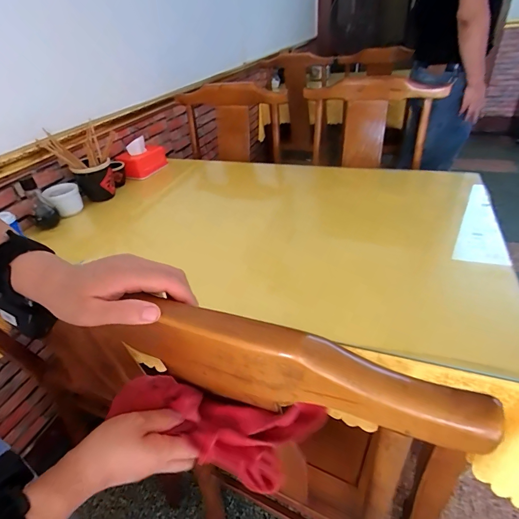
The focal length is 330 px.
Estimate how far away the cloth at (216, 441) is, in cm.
36.7
